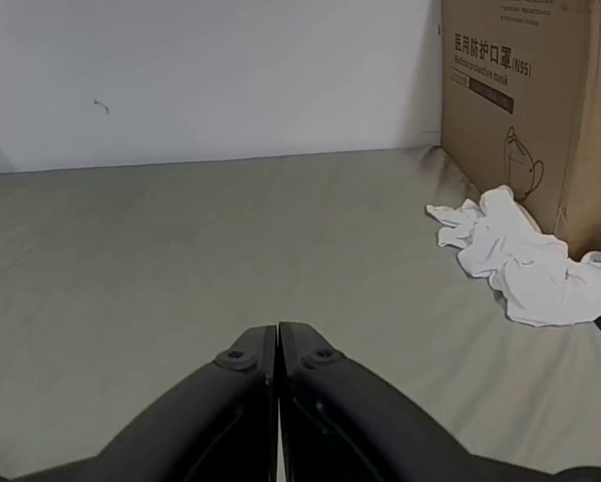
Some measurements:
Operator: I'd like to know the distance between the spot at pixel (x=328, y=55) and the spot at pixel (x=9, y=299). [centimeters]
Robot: 89.6cm
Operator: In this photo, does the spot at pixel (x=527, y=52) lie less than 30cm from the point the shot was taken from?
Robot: no
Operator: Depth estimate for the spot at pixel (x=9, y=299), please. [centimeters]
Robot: 61.8cm
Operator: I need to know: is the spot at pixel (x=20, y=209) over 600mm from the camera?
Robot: yes
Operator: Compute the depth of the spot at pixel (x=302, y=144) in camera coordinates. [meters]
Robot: 1.150m
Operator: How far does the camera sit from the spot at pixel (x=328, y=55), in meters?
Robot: 1.026m
